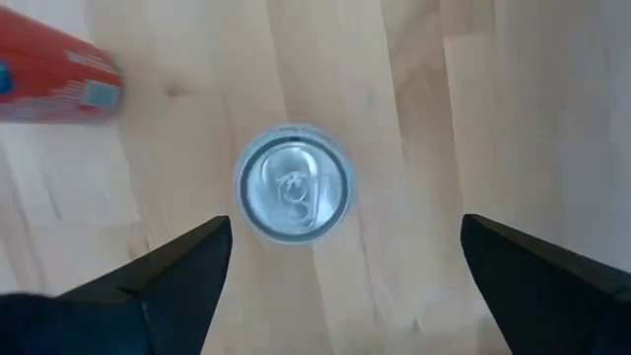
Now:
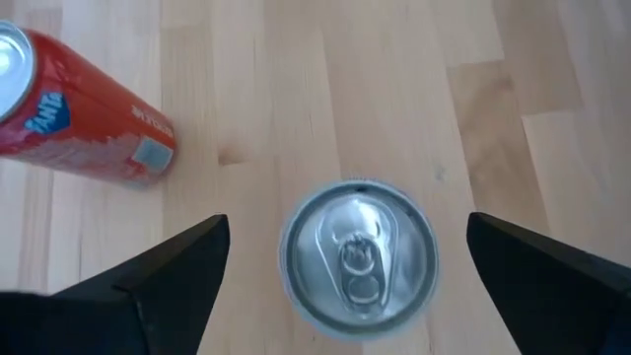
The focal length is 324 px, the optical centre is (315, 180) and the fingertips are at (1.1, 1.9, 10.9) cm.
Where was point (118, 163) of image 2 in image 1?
[70, 109]
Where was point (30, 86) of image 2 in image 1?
out of view
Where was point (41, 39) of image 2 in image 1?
out of view
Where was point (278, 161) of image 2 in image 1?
[225, 98]
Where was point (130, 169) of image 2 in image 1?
[82, 112]
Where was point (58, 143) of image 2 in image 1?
[6, 104]
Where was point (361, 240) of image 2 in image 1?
[296, 179]
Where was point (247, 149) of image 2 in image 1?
[194, 87]
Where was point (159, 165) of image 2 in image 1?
[109, 103]
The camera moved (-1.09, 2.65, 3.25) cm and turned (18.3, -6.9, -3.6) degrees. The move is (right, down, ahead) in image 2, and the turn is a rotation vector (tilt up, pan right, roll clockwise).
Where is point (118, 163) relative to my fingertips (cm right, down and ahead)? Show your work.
Same point in image 1: (70, 109)
Lens distortion: small
With the camera's turn undone = (70, 109) rotated by (-18.3, 6.9, 3.6) degrees = (132, 203)
Disparity in y = 203 - 163 = 40 px
Pixels from centre = 203 - 180 = 23 px
Depth = (focal length * move down - pixels from centre * move ahead) / disparity = (324 * 2.65 - 23 * 3.25) / 40 = (858.6 - 74.75) / 40 = 783.85 / 40 = 19.6 cm
Right of the camera = (x - centre x) * depth / focal length = (118 - 315) * 19.6 / 324 = -11.9 cm
Down from the camera = (y - centre y) * depth / focal length = (163 - 180) * 19.6 / 324 = -1.0 cm
From the fingertips = (right, down, depth) - fingertips = (-11.9, -1.0, 19.6) - (1.1, 1.9, 10.9) = (-13.0, -2.9, 8.7) cm
Is that point where the fingertips would close? no
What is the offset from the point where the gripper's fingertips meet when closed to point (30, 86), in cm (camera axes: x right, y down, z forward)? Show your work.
Same point in image 1: out of view, so can't triangulate
Estimated depth: about 13.7 cm
Right of the camera: about -12.2 cm
Down from the camera: about -4.0 cm
From the fingertips = (right, down, depth) - fingertips = (-12.2, -4.0, 13.7) - (1.1, 1.9, 10.9) = (-13.3, -5.9, 2.8) cm
Is that point where the fingertips would close? no
